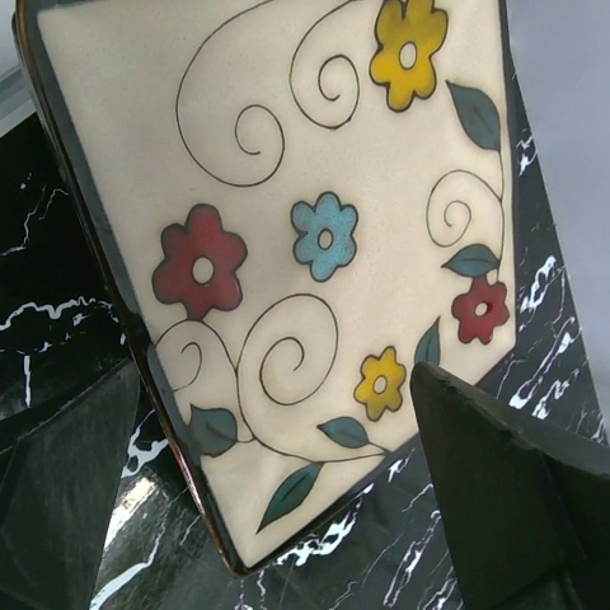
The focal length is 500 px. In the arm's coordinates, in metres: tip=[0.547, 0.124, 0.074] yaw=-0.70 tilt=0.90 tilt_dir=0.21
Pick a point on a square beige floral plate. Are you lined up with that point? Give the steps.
Square beige floral plate: pixel (296, 229)
Spot straight below the gripper: (221, 348)
Error right in the image ≈ 0.035 m
Error up in the image ≈ 0.041 m
Image right, in the arm's axes = (cos(yaw), sin(yaw)) = (cos(-0.70), sin(-0.70)) = (0.765, -0.644)
Image up, in the arm's axes = (-sin(yaw), cos(yaw)) = (0.644, 0.765)
Move = error right × image right + error up × image up = 0.035 × (0.765, -0.644) + 0.041 × (0.644, 0.765) = (0.053, 0.009) m
Target = tip + move = (0.547, 0.124) + (0.053, 0.009) = (0.600, 0.133) m
Distance to move = √(0.053² + 0.009²) = 0.054 m
Lined up (within 0.02 m)? 0.054 ≥ 0.02, so no
